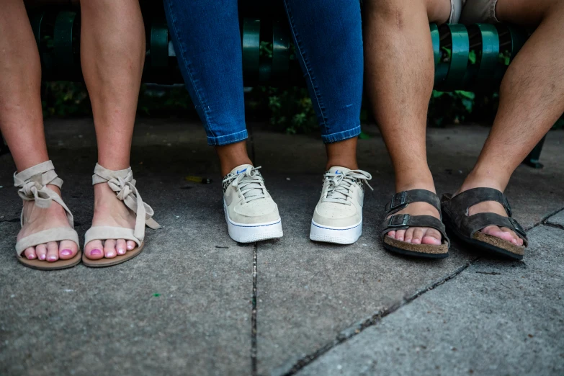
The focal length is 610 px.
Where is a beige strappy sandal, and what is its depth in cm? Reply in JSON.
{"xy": [44, 199], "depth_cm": 101.2}
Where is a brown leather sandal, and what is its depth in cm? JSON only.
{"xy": [482, 221], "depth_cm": 104.8}
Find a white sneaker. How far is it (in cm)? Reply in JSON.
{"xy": [249, 207], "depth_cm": 107.3}
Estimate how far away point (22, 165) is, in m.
1.063
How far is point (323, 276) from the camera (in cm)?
96.8
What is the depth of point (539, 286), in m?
0.965
